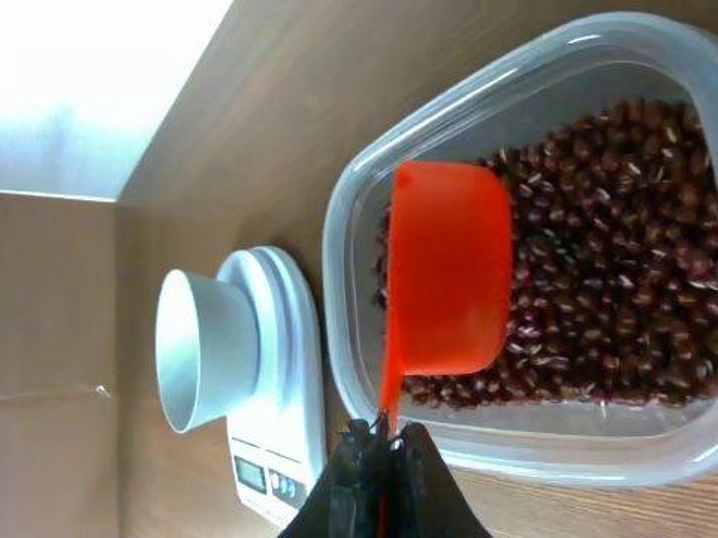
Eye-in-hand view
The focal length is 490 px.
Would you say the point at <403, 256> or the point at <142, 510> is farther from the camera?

the point at <142, 510>

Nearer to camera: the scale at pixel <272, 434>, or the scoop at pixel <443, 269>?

the scoop

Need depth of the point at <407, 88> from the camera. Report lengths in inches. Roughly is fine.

approx. 11 in

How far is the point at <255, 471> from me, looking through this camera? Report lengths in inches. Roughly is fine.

approx. 16 in

